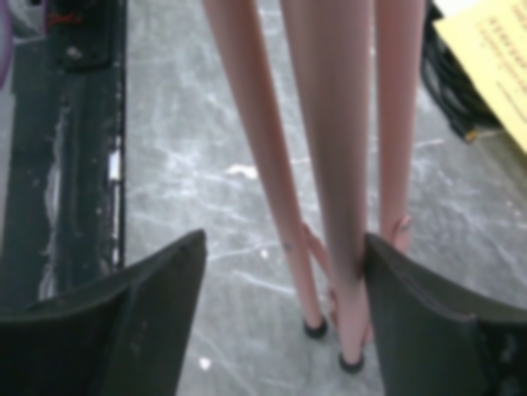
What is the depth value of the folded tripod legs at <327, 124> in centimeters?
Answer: 9.4 cm.
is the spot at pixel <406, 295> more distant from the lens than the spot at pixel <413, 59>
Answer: No.
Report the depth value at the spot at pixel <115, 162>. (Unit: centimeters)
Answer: 37.9 cm.
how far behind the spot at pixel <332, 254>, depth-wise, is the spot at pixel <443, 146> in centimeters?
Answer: 18.7 cm.
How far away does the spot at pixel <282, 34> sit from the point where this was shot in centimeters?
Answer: 38.6 cm.
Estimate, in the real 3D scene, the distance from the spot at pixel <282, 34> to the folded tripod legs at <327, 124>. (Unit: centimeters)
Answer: 33.3 cm.
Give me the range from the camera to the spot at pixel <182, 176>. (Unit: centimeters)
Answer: 36.3 cm.
